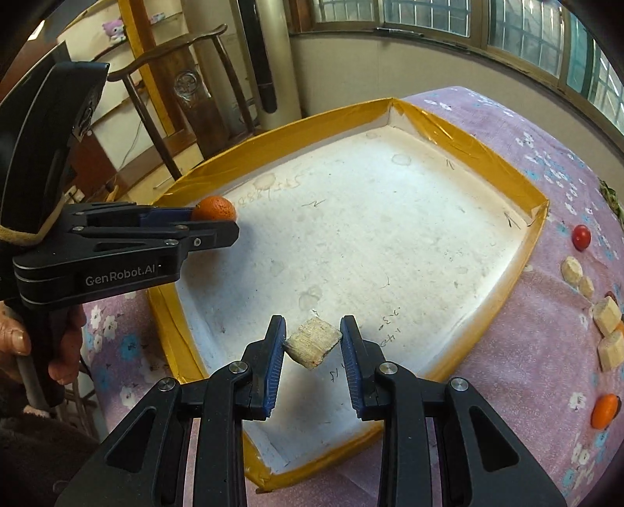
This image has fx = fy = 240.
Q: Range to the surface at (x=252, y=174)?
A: roughly 8.9 in
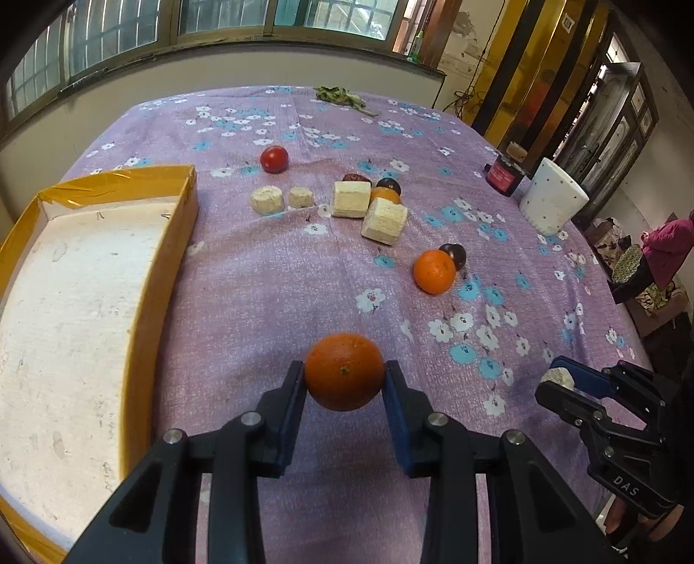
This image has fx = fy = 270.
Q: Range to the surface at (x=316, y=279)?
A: roughly 7.6 in
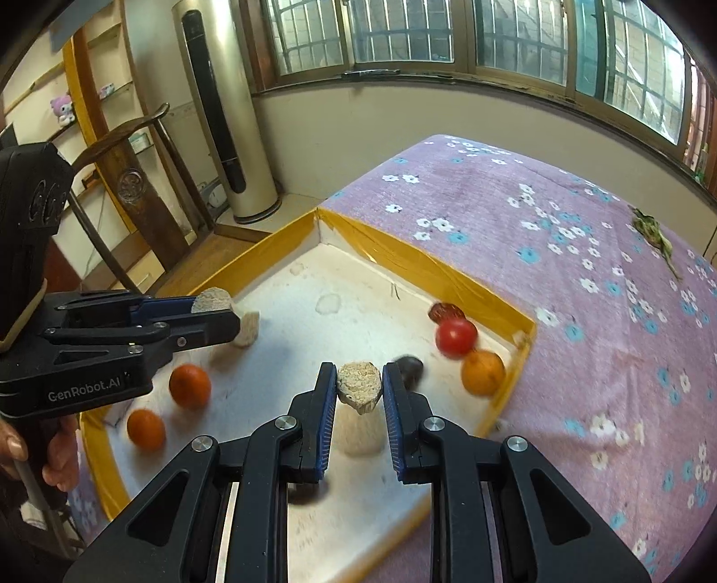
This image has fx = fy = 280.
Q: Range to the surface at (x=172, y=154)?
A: roughly 25.1 in
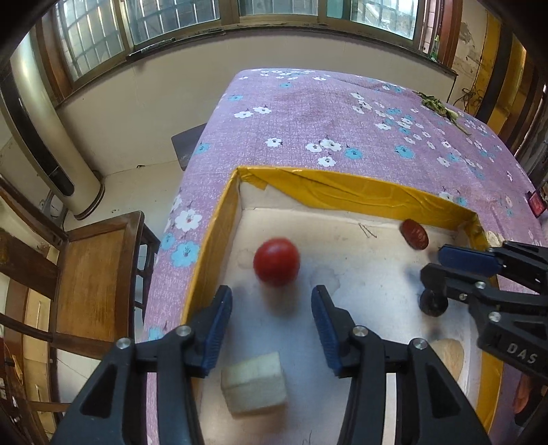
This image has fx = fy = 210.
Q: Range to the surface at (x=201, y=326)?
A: roughly 3.2 in
